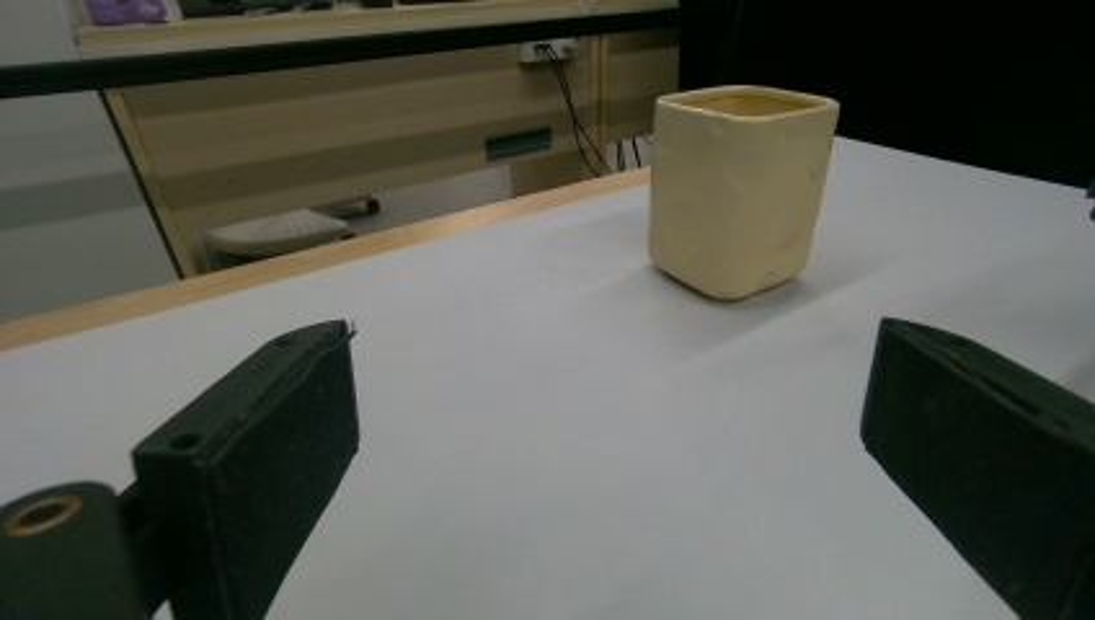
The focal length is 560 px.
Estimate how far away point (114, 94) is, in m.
1.087
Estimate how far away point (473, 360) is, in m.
0.302
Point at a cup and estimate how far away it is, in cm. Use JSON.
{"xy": [734, 189], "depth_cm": 29.7}
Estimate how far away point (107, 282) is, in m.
1.200
